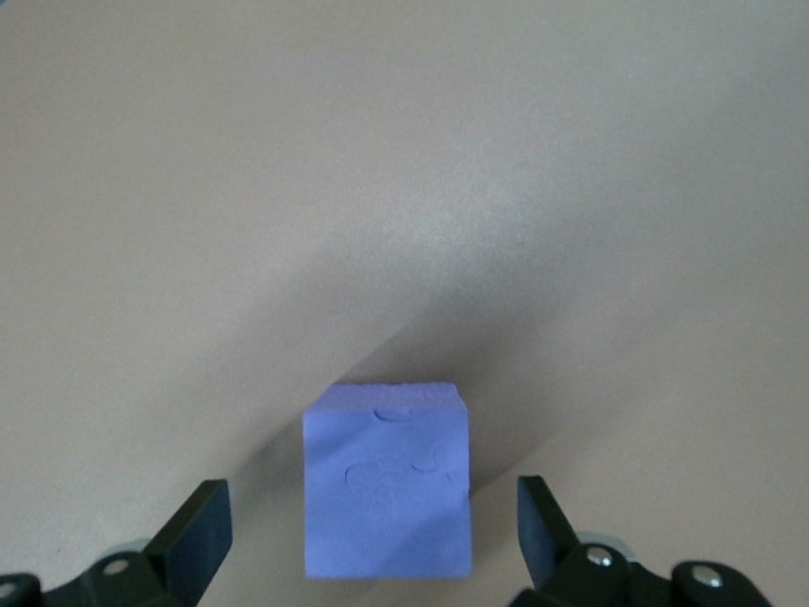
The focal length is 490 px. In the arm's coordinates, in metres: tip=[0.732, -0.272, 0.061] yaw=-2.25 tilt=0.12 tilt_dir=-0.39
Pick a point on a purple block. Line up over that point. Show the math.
Purple block: pixel (388, 481)
Going straight down, the gripper lands at: (377, 472)
Error right in the picture ≈ 0.003 m
Error up in the picture ≈ -0.002 m
Picture right, in the arm's axes = (cos(yaw), sin(yaw)) = (cos(-2.25), sin(-2.25)) = (-0.628, -0.778)
Picture up, in the arm's axes = (-sin(yaw), cos(yaw)) = (0.778, -0.628)
Move = error right × picture right + error up × picture up = 0.003 × (-0.628, -0.778) + (-0.002) × (0.778, -0.628) = (-0.003, -0.001) m
Target = tip + move = (0.732, -0.272) + (-0.003, -0.001) = (0.729, -0.273) m
Distance to move = √((-0.003)² + (-0.001)²) = 0.003 m
Already lined up (within 0.02 m)? 0.003 < 0.02, so yes
